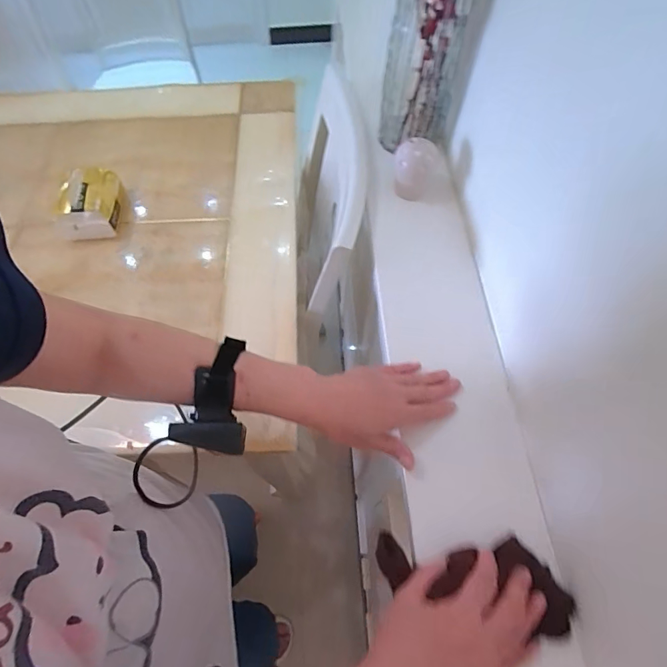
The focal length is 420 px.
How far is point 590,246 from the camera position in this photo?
0.764 m

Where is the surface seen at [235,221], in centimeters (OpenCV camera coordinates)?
(-18.5, -20.9, 78.0)

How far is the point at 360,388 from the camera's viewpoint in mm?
415

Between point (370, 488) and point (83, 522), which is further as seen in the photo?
point (370, 488)

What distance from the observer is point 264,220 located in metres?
0.786

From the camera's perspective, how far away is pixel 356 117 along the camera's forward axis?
725 mm

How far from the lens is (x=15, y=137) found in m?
0.940

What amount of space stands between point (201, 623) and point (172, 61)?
2127 millimetres

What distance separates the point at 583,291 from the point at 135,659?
842mm

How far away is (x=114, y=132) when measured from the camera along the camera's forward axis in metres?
0.934

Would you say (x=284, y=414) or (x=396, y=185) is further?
(x=396, y=185)

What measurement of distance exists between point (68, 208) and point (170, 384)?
53.5 cm

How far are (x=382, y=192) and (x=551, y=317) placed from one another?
1.409 feet

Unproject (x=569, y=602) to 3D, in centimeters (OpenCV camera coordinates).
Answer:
(20.8, 23.9, 38.6)

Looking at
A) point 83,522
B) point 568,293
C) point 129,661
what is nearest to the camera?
point 83,522

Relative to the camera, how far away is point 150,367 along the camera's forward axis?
1.218 feet

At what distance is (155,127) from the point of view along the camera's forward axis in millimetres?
926

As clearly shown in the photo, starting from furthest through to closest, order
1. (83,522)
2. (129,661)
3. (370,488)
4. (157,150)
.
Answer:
1. (370,488)
2. (157,150)
3. (129,661)
4. (83,522)

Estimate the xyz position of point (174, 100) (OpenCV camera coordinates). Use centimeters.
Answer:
(-38.7, -56.4, 100.4)

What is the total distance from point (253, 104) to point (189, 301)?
0.624m

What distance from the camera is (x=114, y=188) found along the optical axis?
0.775 metres

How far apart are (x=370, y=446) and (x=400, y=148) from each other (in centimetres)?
41.1

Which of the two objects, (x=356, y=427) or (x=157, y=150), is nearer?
(x=356, y=427)
